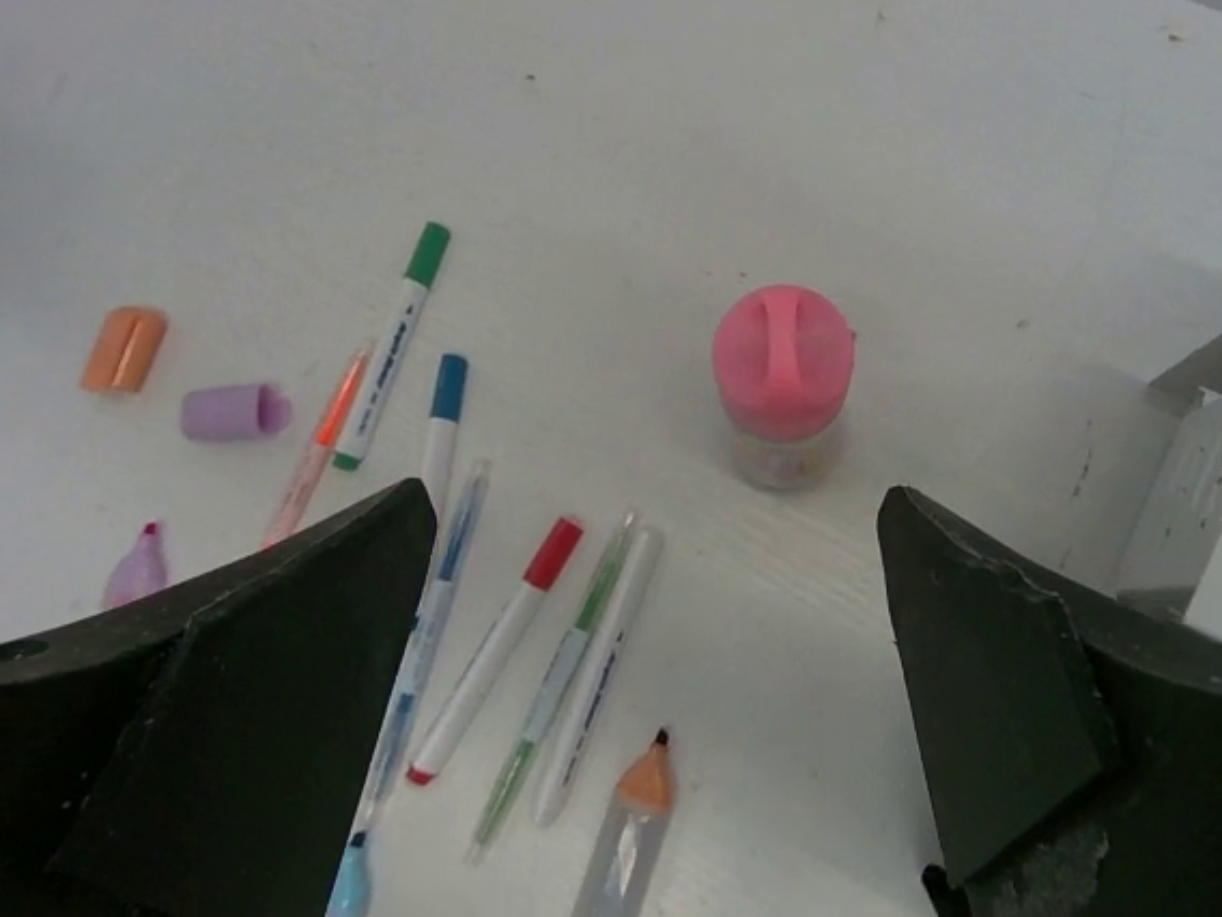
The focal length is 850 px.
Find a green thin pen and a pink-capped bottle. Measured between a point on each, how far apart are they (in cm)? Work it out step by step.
Green thin pen: pixel (571, 649), depth ≈ 34.9 cm
Pink-capped bottle: pixel (782, 345), depth ≈ 23.6 cm
Offset in the image plane ≈ 13.9 cm
Depth offset = 34.9 − 23.6 = 11.3 cm
Distance = √(offset in the image plane² + depth offset²) = √(13.9² + 11.3²) = 17.9 cm
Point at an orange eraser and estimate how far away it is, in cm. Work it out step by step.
Pixel: (132, 334)
Opposite edges: (107, 389), (142, 308)
Apparent size = √((142 − 107)² + (389 − 308)²) = 88 px
Physical size ≈ 4.2 cm
Distance from the camera = focal length × physical size / apparent size = 850 × 4.2 / 88 = 40.6 cm
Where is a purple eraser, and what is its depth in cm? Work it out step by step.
Pixel: (226, 412)
Opposite edges: (233, 385), (238, 441)
Apparent size = √((238 − 233)² + (441 − 385)²) = 56 px
Physical size ≈ 2.6 cm
Distance from the camera = focal length × physical size / apparent size = 850 × 2.6 / 56 = 39.5 cm
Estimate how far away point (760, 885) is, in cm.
32.4
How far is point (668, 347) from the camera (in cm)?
38.0
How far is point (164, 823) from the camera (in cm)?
7.6
